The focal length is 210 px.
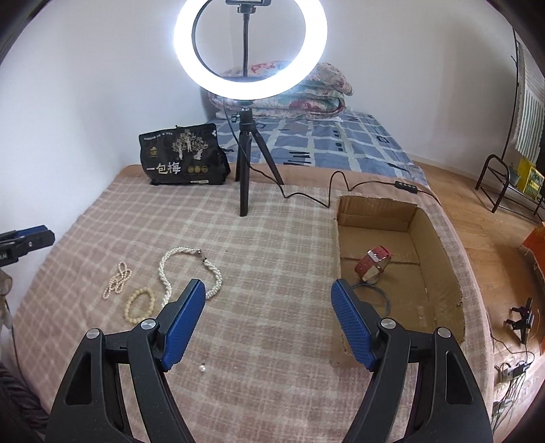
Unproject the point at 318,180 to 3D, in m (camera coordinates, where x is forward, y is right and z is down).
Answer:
(0.480, 0.120, -0.108)

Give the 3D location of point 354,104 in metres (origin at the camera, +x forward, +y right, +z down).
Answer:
(1.242, 0.628, -0.881)

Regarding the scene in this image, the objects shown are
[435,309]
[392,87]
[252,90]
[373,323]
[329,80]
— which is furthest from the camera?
[392,87]

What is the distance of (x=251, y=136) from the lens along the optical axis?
37.0 centimetres

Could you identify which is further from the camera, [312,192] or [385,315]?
[312,192]

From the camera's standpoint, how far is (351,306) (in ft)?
0.278

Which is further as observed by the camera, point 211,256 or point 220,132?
point 220,132

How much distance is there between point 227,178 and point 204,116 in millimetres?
771

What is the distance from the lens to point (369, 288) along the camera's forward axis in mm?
263

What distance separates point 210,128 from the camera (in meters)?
0.412

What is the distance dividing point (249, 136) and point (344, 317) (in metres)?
0.356

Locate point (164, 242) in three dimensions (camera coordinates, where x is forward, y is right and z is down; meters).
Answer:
(0.352, -0.190, 0.030)

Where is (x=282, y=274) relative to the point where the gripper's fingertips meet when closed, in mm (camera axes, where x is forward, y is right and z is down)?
(168, 20, 33)

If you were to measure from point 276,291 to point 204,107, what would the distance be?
1.116m

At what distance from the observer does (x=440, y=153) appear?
1226 mm

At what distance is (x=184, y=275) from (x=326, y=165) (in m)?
0.477

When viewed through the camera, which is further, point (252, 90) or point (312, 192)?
point (312, 192)

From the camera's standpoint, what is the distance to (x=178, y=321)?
7.4cm

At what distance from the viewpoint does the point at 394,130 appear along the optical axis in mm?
1268

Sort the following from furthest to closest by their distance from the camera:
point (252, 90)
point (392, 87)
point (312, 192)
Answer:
1. point (392, 87)
2. point (312, 192)
3. point (252, 90)

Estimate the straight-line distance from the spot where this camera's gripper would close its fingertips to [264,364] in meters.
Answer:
0.142

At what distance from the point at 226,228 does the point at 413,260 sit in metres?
0.336

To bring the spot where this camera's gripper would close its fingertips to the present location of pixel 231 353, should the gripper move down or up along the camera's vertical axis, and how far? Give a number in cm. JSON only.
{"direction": "down", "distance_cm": 11.4}

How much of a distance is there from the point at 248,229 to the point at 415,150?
1.666 metres

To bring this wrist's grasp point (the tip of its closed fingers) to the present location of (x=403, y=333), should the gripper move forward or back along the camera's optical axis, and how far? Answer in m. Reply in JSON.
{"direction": "back", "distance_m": 0.068}

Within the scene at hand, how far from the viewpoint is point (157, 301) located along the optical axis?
0.865ft

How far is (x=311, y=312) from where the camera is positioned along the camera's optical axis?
9.80 inches
